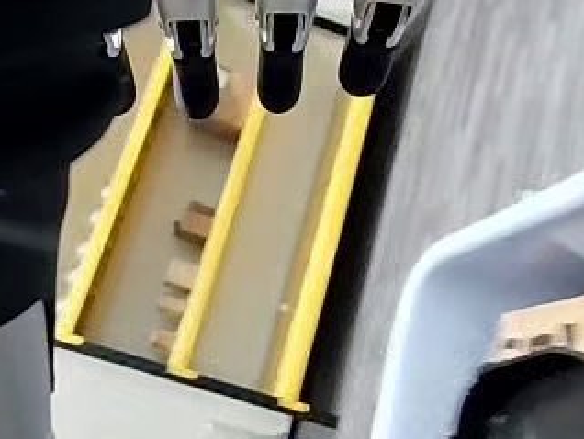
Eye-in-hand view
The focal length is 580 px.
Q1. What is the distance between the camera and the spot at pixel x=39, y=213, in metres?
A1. around 0.065 m

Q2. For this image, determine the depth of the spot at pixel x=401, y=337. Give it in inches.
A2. around 14.0 in

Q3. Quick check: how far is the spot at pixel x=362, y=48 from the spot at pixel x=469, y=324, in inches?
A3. around 9.0 in

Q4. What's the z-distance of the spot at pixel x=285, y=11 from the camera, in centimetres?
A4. around 15.4 cm

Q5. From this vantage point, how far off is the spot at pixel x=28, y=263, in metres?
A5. around 0.067 m

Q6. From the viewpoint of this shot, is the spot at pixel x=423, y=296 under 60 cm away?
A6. yes

